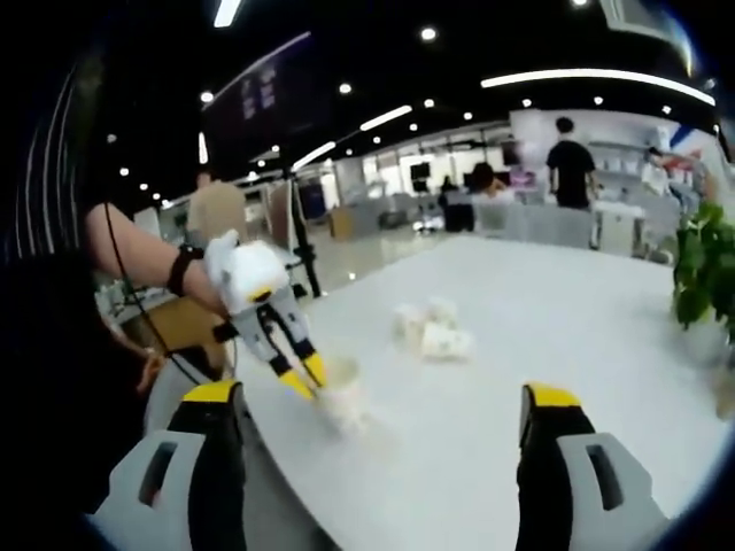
the point at (412, 341) camera range (m) ... 0.460
camera range to the point at (551, 246) (m) ... 0.903
camera depth of the point at (364, 124) (m) ... 4.432
the point at (513, 222) z distance from camera (m) ... 1.069
the point at (458, 175) camera depth (m) ... 5.076
straight-line distance the point at (369, 483) to the point at (513, 222) (m) ... 1.215
